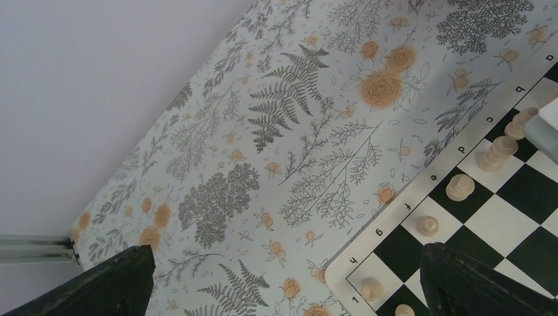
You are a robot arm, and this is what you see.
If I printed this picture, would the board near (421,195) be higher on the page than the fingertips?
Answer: yes
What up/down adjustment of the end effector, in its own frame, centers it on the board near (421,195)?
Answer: down by 7.5 cm
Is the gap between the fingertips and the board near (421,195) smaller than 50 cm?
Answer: yes
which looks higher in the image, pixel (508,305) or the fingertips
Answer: the fingertips
